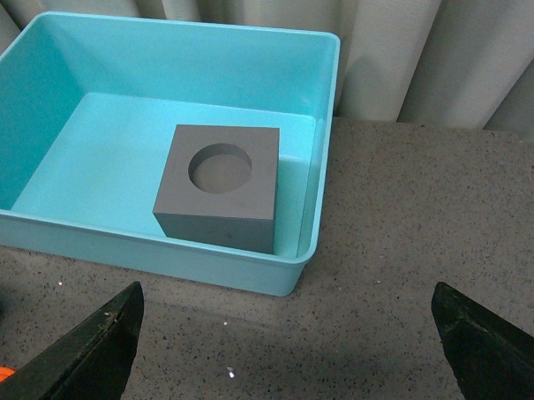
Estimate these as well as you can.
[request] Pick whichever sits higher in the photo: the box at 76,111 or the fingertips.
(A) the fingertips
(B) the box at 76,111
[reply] B
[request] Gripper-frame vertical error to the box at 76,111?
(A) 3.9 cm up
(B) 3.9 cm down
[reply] B
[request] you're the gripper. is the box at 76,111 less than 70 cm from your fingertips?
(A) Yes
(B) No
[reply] A
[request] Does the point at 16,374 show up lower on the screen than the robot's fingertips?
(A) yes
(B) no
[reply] A
